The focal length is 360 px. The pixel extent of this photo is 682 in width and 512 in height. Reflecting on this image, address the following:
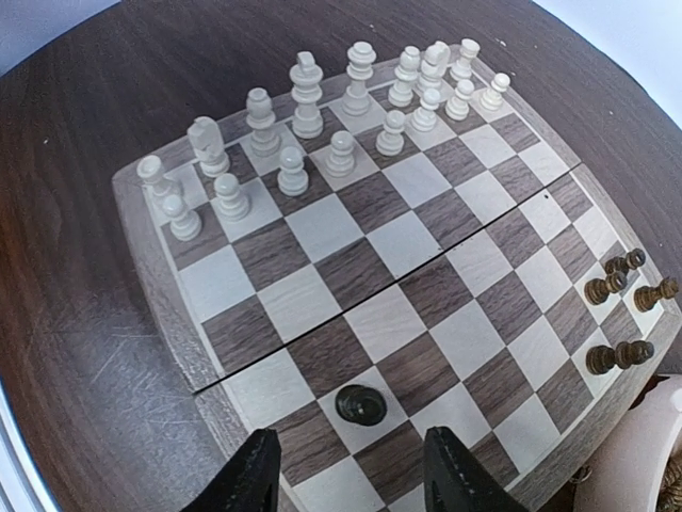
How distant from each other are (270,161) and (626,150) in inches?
13.03

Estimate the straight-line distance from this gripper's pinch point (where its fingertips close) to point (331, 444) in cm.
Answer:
5.9

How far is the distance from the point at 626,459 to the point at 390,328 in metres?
0.161

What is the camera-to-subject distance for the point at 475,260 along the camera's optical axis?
0.599 ft

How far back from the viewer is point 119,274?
0.189 m

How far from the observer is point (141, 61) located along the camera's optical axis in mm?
266

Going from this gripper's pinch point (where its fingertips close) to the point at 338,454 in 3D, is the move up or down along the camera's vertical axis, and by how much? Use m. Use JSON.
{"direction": "down", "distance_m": 0.034}

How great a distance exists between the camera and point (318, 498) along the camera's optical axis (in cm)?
13.3

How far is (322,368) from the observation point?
15.6 centimetres

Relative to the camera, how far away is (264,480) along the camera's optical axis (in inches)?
3.08

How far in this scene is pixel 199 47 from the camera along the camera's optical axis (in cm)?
27.5

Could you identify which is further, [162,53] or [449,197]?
[162,53]

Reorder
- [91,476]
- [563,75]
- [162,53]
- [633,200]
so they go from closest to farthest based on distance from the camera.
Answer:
[91,476]
[633,200]
[162,53]
[563,75]

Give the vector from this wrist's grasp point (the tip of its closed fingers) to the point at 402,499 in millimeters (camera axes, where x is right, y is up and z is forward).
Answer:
(23, -56, 43)

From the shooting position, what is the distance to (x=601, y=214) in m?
0.205

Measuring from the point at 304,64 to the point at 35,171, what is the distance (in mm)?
241

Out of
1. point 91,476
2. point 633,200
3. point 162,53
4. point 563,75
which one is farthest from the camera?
point 563,75

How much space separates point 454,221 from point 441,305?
0.049 m

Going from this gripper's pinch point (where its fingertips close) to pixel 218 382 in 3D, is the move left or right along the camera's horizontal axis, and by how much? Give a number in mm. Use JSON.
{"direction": "left", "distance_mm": 59}

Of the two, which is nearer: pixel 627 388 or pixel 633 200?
pixel 627 388

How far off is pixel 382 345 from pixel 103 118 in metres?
0.274

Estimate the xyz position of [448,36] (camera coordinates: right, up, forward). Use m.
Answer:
(0.101, 0.215, 0.306)

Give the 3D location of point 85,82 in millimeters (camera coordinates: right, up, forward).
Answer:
(-247, 161, 254)

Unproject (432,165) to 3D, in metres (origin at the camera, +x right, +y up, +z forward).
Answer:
(0.051, 0.051, 0.205)

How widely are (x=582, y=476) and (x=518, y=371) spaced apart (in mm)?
81

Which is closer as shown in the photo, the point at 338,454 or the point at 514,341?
the point at 338,454

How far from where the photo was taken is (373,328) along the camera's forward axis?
0.165 meters
